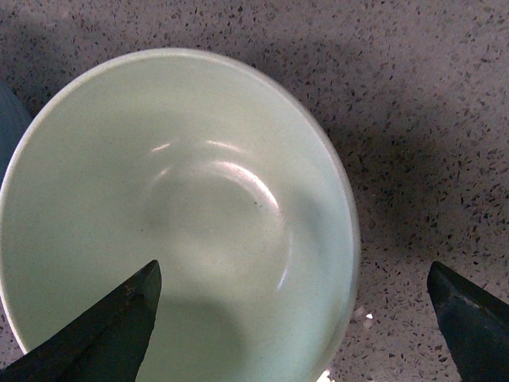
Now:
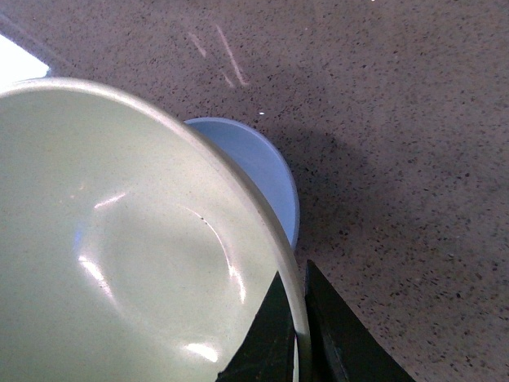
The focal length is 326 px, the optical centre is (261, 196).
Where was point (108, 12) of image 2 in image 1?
out of view
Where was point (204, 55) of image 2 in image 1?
out of view
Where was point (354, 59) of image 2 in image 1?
out of view
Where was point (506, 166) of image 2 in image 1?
out of view
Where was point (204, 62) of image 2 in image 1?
out of view
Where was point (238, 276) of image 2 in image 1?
moved
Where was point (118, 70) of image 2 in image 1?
out of view
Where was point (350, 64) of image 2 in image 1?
out of view
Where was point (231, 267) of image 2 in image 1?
moved
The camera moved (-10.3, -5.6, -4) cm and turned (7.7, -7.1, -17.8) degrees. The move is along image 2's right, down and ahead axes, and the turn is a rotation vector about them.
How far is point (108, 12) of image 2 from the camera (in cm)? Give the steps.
Same point in image 1: out of view, so can't triangulate
Estimated depth: about 35.3 cm
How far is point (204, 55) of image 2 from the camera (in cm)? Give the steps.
Same point in image 1: out of view, so can't triangulate
Estimated depth: about 30.1 cm
